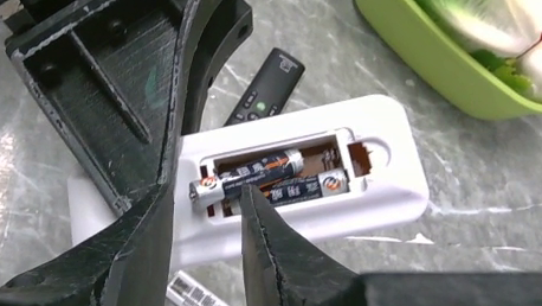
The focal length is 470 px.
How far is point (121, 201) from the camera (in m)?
0.162
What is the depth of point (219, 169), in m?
0.172
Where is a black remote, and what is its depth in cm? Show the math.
Position in the image: (264, 100)
Opposite edges: (250, 85), (283, 106)
Size in the image = √((283 − 250)² + (106 − 85)²) = 39 px
Physical size ≈ 3.8 cm
Distance = focal length × physical size ÷ size in the image = 470 × 3.8 ÷ 39 = 45.8 cm
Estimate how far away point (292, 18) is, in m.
0.511
